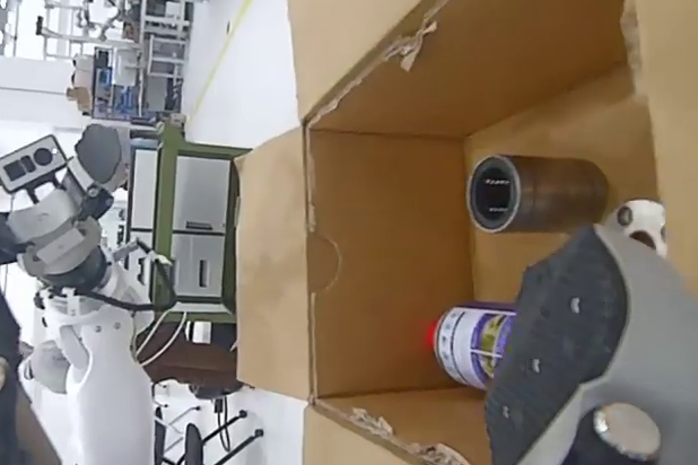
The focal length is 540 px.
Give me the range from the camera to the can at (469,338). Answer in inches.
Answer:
14.9 inches.
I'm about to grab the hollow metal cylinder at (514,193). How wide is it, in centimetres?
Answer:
Approximately 4.7 centimetres.
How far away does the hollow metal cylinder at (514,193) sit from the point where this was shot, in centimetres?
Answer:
The hollow metal cylinder at (514,193) sits about 33.0 centimetres away.
